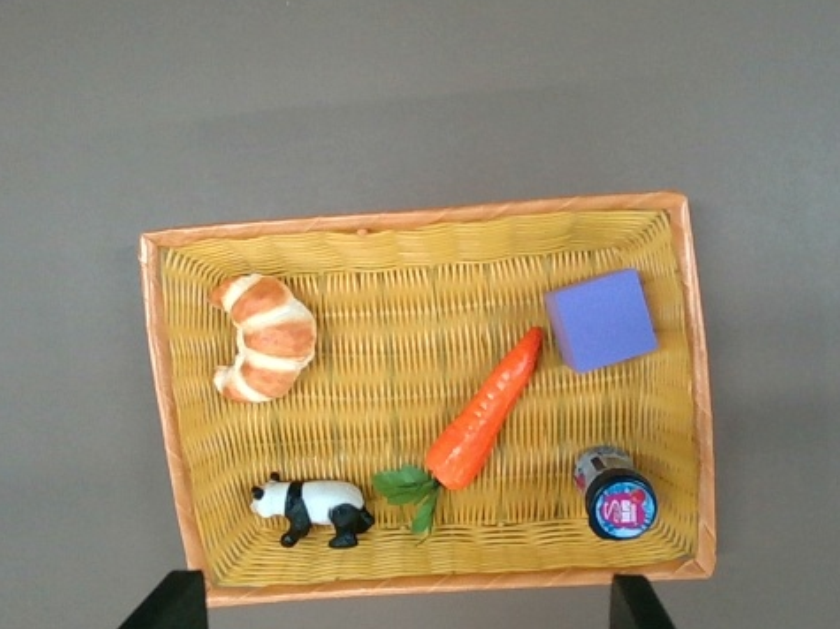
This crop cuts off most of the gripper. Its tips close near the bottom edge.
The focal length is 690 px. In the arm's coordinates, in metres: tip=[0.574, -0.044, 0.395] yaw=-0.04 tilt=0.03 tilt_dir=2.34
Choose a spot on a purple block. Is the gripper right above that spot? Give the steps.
Purple block: pixel (600, 317)
Where the gripper would land: (451, 401)
Error right in the image: about 0.108 m
Error up in the image: about 0.066 m
Image right, in the arm's axes = (cos(yaw), sin(yaw)) = (cos(-0.04), sin(-0.04)) = (0.999, -0.040)
Image up, in the arm's axes = (-sin(yaw), cos(yaw)) = (0.040, 0.999)
Move = error right * image right + error up * image up = 0.108 * (0.999, -0.040) + 0.066 * (0.040, 0.999) = (0.111, 0.062) m
Target = tip + move = (0.574, -0.044) + (0.111, 0.062) = (0.685, 0.018) m
Distance to move = sqrt(0.111^2 + 0.062^2) = 0.127 m
Lined up (within 0.02 m)? 0.127 >= 0.02, so no
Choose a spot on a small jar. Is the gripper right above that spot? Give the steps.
Small jar: pixel (619, 499)
Where the gripper would land: (451, 401)
Error right in the image: about 0.117 m
Error up in the image: about -0.059 m
Image right, in the arm's axes = (cos(yaw), sin(yaw)) = (cos(-0.04), sin(-0.04)) = (0.999, -0.040)
Image up, in the arm's axes = (-sin(yaw), cos(yaw)) = (0.040, 0.999)
Move = error right * image right + error up * image up = 0.117 * (0.999, -0.040) + (-0.059) * (0.040, 0.999) = (0.115, -0.064) m
Target = tip + move = (0.574, -0.044) + (0.115, -0.064) = (0.689, -0.108) m
Distance to move = sqrt(0.115^2 + (-0.064)^2) = 0.132 m
Lined up (within 0.02 m)? 0.132 >= 0.02, so no
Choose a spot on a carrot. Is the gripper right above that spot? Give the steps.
Carrot: pixel (458, 453)
Where the gripper would land: (451, 401)
Error right in the image: about 0.006 m
Error up in the image: about -0.036 m
Image right, in the arm's axes = (cos(yaw), sin(yaw)) = (cos(-0.04), sin(-0.04)) = (0.999, -0.040)
Image up, in the arm's axes = (-sin(yaw), cos(yaw)) = (0.040, 0.999)
Move = error right * image right + error up * image up = 0.006 * (0.999, -0.040) + (-0.036) * (0.040, 0.999) = (0.005, -0.036) m
Target = tip + move = (0.574, -0.044) + (0.005, -0.036) = (0.579, -0.080) m
Distance to move = sqrt(0.005^2 + (-0.036)^2) = 0.036 m
Lined up (within 0.02 m)? 0.036 >= 0.02, so no
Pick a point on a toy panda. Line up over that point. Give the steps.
Toy panda: pixel (310, 502)
Where the gripper would land: (451, 401)
Error right in the image: about -0.111 m
Error up in the image: about -0.075 m
Image right, in the arm's axes = (cos(yaw), sin(yaw)) = (cos(-0.04), sin(-0.04)) = (0.999, -0.040)
Image up, in the arm's axes = (-sin(yaw), cos(yaw)) = (0.040, 0.999)
Move = error right * image right + error up * image up = -0.111 * (0.999, -0.040) + (-0.075) * (0.040, 0.999) = (-0.114, -0.070) m
Target = tip + move = (0.574, -0.044) + (-0.114, -0.070) = (0.460, -0.114) m
Distance to move = sqrt((-0.114)^2 + (-0.070)^2) = 0.134 m
Lined up to begin with (within 0.02 m)? 0.134 >= 0.02, so no
